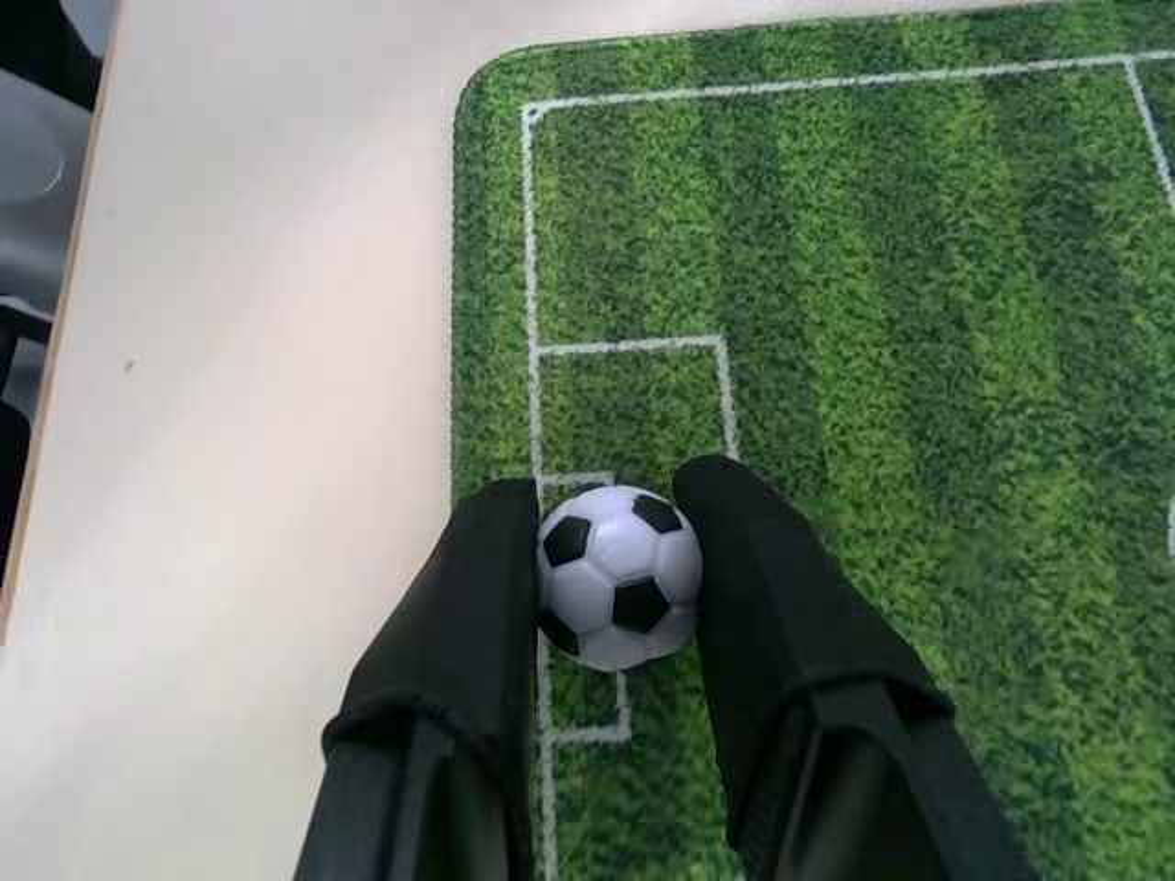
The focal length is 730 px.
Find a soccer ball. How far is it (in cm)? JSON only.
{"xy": [621, 575], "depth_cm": 8.1}
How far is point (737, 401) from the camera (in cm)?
11.4
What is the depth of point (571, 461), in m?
0.11
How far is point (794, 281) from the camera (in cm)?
11.9
